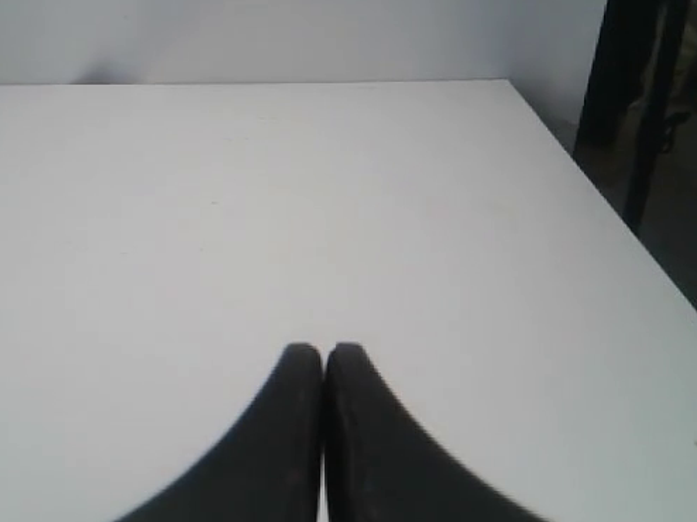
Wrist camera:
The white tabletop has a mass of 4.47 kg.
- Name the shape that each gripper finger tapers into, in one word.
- Triangle
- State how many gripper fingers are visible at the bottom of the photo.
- There are two gripper fingers.
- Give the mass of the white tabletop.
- 4.47 kg
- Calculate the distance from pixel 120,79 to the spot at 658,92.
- 23.2 inches
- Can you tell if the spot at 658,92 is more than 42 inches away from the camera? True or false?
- False
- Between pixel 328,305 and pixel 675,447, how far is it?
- 7.7 inches
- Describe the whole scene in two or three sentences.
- A plain white tabletop with nothing on it fills most of the view, with a pale wall behind it. Two dark gripper fingers point up from the bottom edge. Some dark upright shapes stand beyond the table's right edge.
